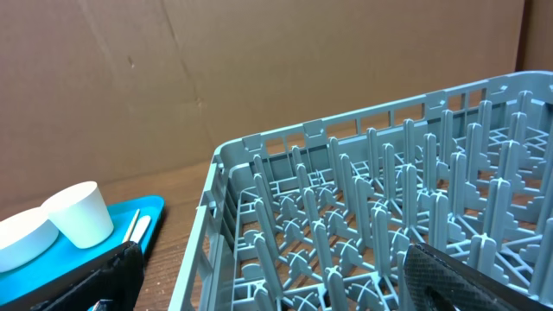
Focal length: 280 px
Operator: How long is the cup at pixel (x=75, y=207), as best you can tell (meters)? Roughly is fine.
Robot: 0.10 meters
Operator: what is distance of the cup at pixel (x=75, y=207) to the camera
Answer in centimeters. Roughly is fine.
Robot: 39 centimeters
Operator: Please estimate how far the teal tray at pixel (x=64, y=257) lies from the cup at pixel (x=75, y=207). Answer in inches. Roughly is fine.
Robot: 4 inches
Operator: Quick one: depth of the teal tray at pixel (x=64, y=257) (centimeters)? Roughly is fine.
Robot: 43 centimeters
